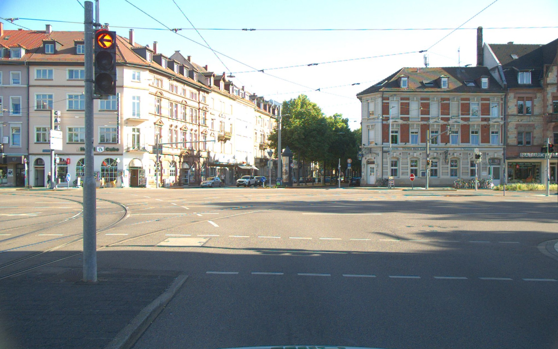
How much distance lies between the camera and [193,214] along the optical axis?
16.4 meters

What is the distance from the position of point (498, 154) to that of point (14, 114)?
5967 centimetres

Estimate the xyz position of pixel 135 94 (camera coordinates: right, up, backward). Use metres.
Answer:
(-18.23, 9.04, -57.86)

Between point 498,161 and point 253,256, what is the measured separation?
5710 centimetres

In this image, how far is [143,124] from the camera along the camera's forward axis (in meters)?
58.4

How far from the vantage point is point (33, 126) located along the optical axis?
56969 mm

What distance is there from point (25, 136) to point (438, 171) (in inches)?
1999

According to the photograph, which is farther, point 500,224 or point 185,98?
point 185,98

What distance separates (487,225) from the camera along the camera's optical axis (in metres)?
13.9

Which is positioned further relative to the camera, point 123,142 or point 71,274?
point 123,142

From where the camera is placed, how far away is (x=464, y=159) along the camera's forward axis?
190 feet

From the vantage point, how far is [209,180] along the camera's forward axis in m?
66.2

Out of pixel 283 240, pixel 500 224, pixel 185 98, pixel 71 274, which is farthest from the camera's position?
pixel 185 98

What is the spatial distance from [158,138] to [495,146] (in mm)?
41582

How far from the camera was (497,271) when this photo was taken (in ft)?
24.7

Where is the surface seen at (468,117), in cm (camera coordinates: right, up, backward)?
(2288, 642, -5811)

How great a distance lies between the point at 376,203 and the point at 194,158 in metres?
52.5

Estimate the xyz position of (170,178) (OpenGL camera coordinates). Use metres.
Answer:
(-15.70, -0.89, -65.06)

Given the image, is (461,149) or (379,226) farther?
(461,149)

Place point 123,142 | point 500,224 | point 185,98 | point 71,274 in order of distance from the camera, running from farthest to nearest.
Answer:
point 185,98, point 123,142, point 500,224, point 71,274

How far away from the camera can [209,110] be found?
76505 mm

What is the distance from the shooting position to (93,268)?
609 cm

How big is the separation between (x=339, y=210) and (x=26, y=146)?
169ft
